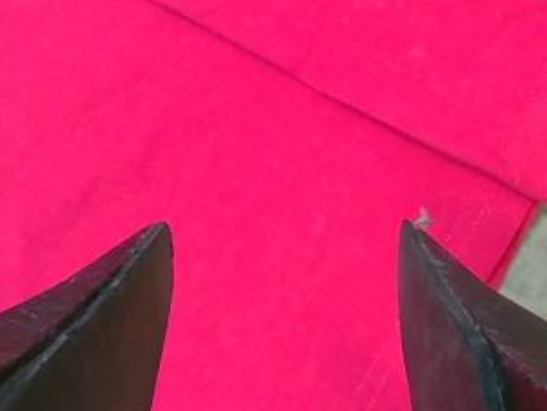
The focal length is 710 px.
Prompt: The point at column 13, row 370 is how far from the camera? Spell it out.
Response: seventy-nine millimetres

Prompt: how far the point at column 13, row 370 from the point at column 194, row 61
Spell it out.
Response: two hundred nineteen millimetres

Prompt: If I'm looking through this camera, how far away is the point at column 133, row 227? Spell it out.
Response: two hundred eighty-six millimetres

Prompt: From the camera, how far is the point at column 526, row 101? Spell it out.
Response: two hundred fifty-six millimetres

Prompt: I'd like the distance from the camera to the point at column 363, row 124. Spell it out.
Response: two hundred seventy-three millimetres

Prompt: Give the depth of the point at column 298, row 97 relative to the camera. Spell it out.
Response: two hundred seventy-seven millimetres

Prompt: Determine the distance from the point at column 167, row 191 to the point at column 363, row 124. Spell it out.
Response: eighty-two millimetres

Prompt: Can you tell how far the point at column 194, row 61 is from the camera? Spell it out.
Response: two hundred eighty-four millimetres

